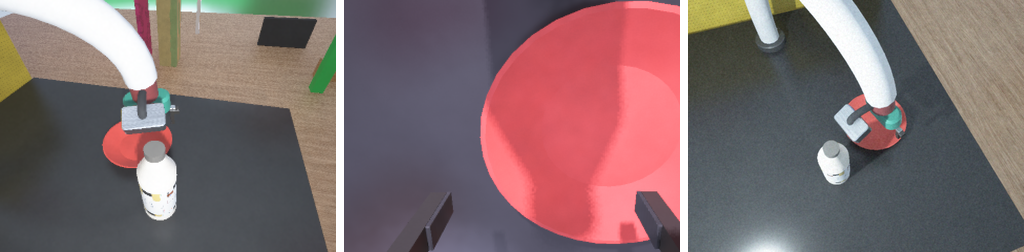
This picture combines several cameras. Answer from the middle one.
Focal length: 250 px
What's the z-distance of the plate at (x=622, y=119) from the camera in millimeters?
155
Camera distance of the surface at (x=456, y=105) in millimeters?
177
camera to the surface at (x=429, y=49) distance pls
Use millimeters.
161
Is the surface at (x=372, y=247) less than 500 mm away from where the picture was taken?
Yes
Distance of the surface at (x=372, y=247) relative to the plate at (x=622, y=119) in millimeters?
259
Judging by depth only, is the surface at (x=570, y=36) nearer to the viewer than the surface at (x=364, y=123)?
Yes
